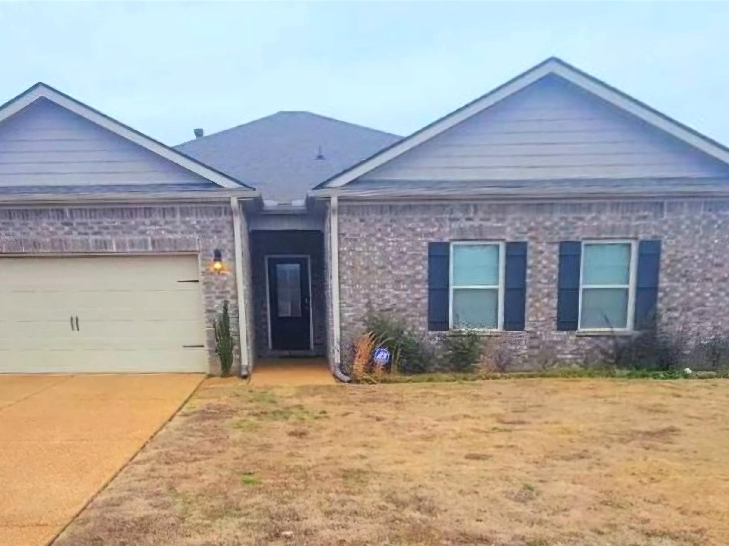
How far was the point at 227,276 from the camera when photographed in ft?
26.2

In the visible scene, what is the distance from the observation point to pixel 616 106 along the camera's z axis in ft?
27.1

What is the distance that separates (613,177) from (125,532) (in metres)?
8.40

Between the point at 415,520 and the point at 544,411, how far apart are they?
10.5ft

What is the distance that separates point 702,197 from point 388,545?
7.95 meters

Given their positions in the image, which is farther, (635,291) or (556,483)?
(635,291)

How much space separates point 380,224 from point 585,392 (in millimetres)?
3914

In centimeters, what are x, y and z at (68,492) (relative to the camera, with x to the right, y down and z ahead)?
(-237, 175, 380)

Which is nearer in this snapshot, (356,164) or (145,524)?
(145,524)

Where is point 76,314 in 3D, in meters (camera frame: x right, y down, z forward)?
(-4.86, 0.69, 8.02)

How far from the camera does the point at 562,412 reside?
5.99 m

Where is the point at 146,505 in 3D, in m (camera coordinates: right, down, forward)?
(-1.62, 1.73, 3.56)

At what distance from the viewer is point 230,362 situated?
26.1 feet

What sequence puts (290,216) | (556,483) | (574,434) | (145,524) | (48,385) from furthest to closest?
(290,216) > (48,385) > (574,434) > (556,483) > (145,524)

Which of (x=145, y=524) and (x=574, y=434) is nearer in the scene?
(x=145, y=524)

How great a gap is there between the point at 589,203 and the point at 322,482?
21.2 feet

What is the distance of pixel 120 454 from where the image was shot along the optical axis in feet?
15.1

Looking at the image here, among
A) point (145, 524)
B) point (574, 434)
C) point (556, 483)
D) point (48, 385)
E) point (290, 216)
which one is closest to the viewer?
point (145, 524)

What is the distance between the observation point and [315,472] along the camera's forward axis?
165 inches

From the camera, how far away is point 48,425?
5.47 m

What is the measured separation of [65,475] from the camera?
4111mm

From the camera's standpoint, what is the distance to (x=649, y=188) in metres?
8.10

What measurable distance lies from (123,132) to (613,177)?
320 inches
